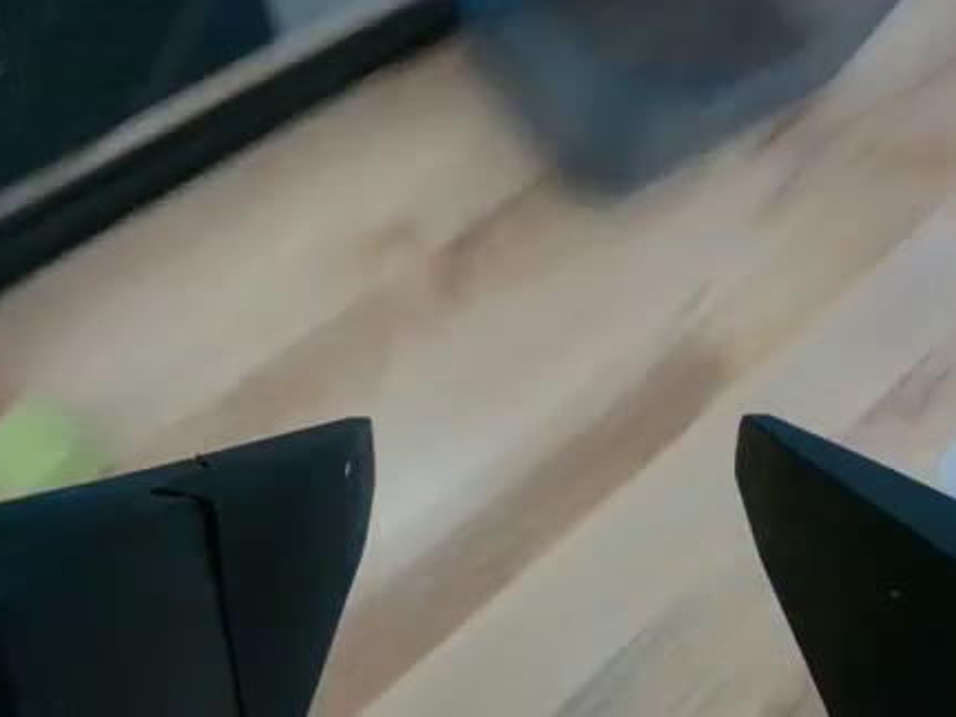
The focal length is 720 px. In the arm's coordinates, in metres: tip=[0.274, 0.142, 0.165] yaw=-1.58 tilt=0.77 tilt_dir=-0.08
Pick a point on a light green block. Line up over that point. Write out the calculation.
Light green block: pixel (32, 454)
Going straight down, the gripper lands at: (489, 569)
Error right in the picture ≈ -0.162 m
Error up in the picture ≈ 0.034 m
Picture right, in the arm's axes = (cos(yaw), sin(yaw)) = (cos(-1.58), sin(-1.58)) = (-0.009, -1.000)
Picture up, in the arm's axes = (-sin(yaw), cos(yaw)) = (1.000, -0.009)
Move = error right × picture right + error up × picture up = -0.162 × (-0.009, -1.000) + 0.034 × (1.000, -0.009) = (0.035, 0.162) m
Goal = tip + move = (0.274, 0.142) + (0.035, 0.162) = (0.309, 0.304) m
Distance to move = √(0.035² + 0.162²) = 0.166 m
Lined up before moving (within 0.02 m)? 0.166 ≥ 0.02, so no
